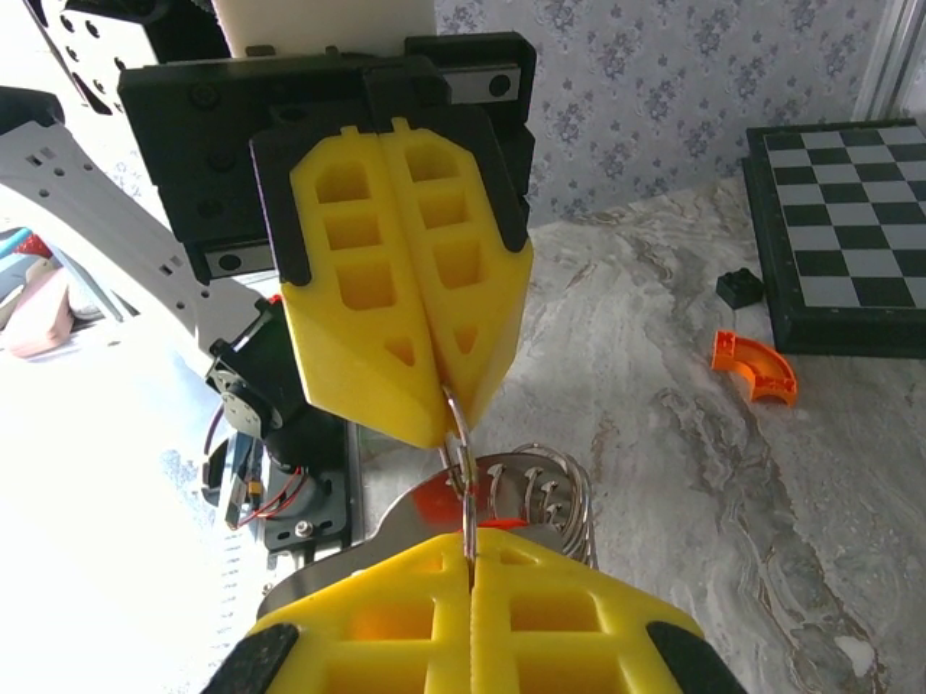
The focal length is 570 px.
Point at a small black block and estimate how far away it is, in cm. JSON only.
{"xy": [741, 288], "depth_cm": 54.5}
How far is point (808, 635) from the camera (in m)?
0.343
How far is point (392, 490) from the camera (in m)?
0.472
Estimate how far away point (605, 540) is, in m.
0.409
